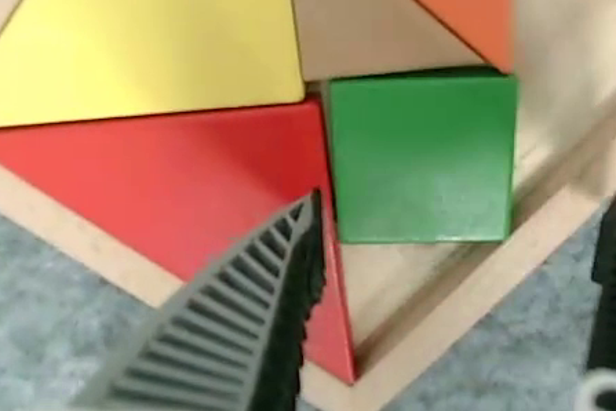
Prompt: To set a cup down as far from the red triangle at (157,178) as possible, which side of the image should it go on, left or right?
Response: right

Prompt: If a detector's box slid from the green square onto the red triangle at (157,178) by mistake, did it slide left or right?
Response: left

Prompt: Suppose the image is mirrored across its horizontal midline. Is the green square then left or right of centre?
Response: right

